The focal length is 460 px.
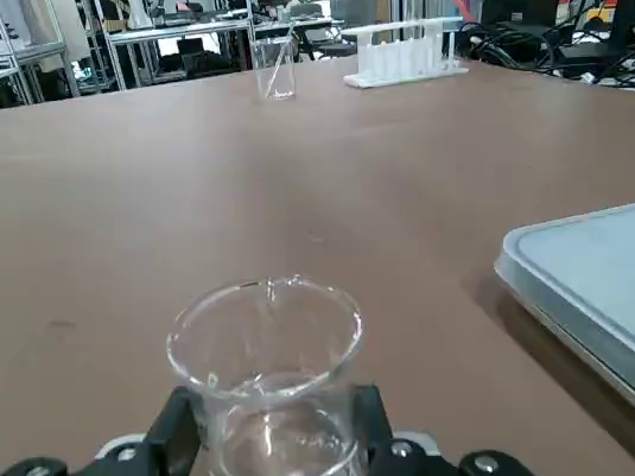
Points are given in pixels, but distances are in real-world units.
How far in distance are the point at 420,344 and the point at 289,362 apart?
88 mm

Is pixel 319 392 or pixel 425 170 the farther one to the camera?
pixel 425 170

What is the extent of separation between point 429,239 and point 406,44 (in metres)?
0.645

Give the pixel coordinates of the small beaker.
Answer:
(270, 397)

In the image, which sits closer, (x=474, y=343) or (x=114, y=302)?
(x=474, y=343)

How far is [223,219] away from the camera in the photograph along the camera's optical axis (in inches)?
15.19

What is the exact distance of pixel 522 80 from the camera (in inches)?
30.33

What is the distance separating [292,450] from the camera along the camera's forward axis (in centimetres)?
13.7

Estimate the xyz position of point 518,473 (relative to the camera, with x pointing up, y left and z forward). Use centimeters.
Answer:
(-4.9, -4.2, 9.7)

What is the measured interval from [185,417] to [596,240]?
0.206 m

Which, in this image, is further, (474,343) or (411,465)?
(474,343)

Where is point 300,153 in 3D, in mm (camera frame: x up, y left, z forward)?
(97, 19, 530)

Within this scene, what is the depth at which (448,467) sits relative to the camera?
0.354 ft

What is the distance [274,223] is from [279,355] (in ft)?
0.696

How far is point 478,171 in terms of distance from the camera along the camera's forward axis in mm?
428

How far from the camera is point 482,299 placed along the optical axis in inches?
10.07

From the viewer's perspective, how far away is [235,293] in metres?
0.160

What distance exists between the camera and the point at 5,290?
1.027 ft
